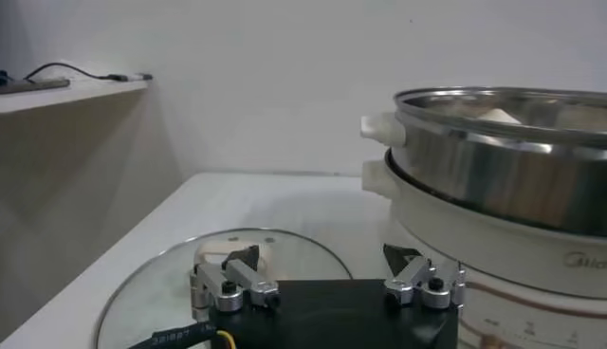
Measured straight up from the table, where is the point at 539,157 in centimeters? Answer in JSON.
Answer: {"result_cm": 19.9}
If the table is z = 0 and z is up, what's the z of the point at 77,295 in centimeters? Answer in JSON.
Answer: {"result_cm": 0.0}
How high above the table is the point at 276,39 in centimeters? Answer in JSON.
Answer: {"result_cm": 28.8}
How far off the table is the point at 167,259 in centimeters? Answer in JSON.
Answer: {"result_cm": 0.0}
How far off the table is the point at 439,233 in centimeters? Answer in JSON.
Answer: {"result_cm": 11.0}
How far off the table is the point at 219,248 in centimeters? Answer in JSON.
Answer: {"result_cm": 7.1}
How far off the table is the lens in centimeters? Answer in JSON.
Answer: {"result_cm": 26.7}
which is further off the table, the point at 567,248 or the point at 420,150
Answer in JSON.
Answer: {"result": "point at 420,150"}
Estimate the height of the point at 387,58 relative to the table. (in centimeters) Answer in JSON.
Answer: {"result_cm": 25.2}
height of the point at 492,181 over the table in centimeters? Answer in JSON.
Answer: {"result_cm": 17.5}
